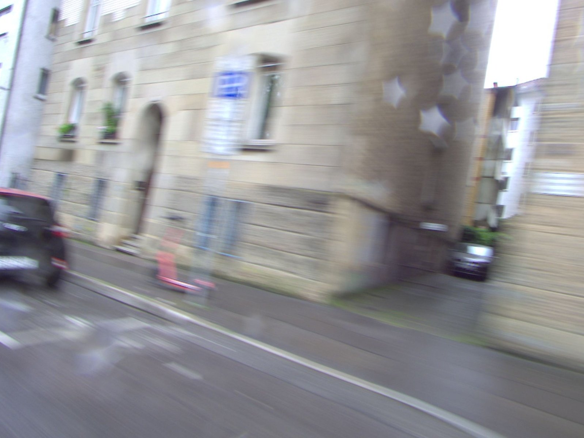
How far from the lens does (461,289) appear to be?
11.5 metres

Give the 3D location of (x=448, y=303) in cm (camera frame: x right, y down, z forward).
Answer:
(399, 207, 895)

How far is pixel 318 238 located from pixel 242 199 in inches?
83.6

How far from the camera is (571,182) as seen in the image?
467 centimetres

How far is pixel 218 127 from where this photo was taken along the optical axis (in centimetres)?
556

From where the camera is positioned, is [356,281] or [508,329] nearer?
[508,329]

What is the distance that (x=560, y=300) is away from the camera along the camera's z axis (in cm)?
454

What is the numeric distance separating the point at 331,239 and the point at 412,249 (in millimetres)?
5415

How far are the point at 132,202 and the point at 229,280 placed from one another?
4.73 meters

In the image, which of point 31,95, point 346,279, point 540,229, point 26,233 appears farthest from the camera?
point 31,95

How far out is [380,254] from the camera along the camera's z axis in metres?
9.18

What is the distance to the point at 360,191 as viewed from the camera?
7571 mm

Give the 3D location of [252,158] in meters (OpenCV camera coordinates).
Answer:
(-0.86, -1.25, 7.93)

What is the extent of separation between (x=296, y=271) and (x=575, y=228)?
4419 millimetres

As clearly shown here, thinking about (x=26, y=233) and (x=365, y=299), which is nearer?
(x=26, y=233)

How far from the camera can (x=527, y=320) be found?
470cm

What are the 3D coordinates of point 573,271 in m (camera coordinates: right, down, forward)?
(3.70, 0.66, 4.52)

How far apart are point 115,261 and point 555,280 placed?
9290mm

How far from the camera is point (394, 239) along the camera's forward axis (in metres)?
9.48

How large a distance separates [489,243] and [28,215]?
69.4 feet

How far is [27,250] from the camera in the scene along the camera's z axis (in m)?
5.52

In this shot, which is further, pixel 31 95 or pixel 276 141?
pixel 31 95

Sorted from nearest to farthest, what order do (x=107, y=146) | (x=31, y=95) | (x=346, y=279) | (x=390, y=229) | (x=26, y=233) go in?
(x=26, y=233) → (x=346, y=279) → (x=390, y=229) → (x=107, y=146) → (x=31, y=95)
